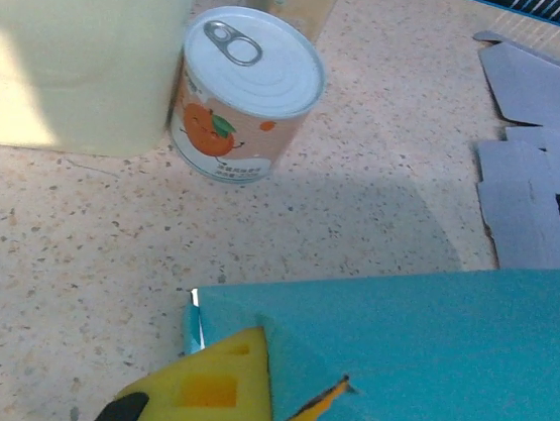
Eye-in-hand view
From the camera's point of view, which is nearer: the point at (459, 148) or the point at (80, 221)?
Going with the point at (80, 221).
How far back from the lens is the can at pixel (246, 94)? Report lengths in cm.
Around 18.6 centimetres.
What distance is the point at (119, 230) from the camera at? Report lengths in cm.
It's about 19.6 centimetres away.
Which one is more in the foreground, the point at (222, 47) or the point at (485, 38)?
Closer: the point at (222, 47)
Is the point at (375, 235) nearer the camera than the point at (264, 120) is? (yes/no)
no
